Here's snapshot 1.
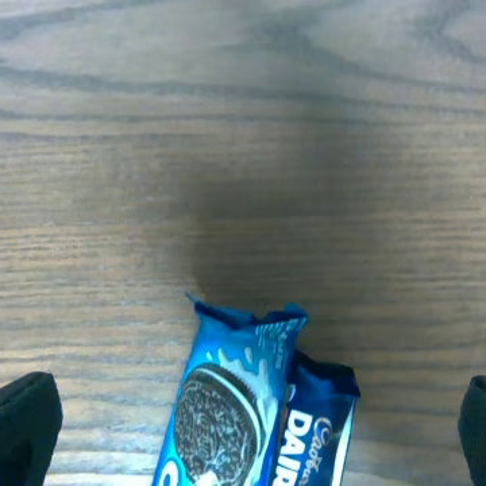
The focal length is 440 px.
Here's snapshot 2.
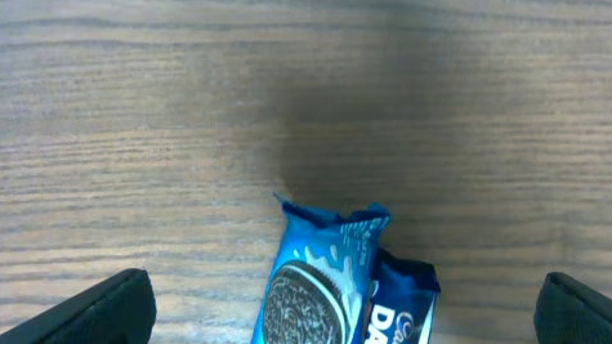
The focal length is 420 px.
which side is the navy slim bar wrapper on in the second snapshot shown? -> Right.
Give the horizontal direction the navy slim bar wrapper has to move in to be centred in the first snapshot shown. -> Left.
